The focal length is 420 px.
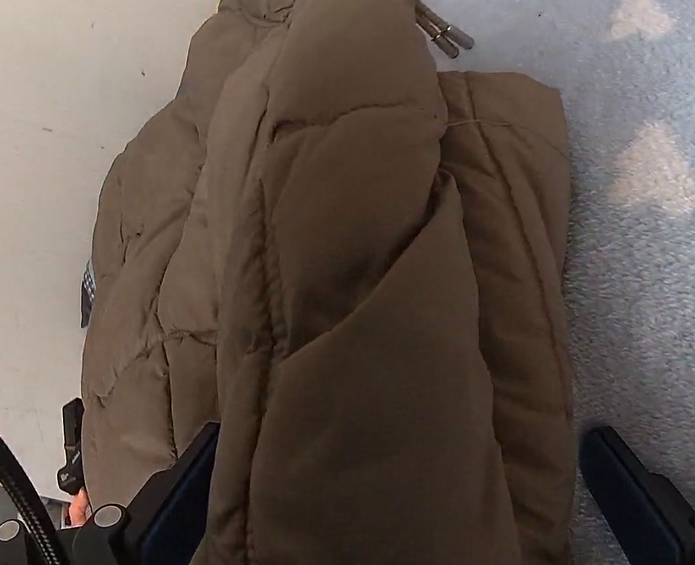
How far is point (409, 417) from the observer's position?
0.065m

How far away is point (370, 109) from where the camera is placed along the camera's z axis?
0.281 feet

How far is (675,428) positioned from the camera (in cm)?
7.0

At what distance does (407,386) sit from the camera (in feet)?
0.217

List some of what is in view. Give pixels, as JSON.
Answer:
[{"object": "jacket", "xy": [360, 314]}, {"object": "pale floor", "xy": [7, 76]}]

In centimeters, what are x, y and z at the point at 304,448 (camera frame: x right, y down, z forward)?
(-0.8, 2.8, 6.6)

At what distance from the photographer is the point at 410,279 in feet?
0.236

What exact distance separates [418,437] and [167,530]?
0.058 meters

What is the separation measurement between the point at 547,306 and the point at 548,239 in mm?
19

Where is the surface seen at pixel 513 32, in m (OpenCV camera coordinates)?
(0.076, -0.125, 0.165)

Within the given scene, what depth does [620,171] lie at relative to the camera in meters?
0.101

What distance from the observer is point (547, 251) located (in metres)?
0.088

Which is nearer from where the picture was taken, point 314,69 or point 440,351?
point 440,351

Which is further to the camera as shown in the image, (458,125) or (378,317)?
(458,125)

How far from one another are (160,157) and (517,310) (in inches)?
7.95

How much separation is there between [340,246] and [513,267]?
38 millimetres

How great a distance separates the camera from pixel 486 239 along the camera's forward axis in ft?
0.288

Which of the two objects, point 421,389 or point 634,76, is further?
point 634,76
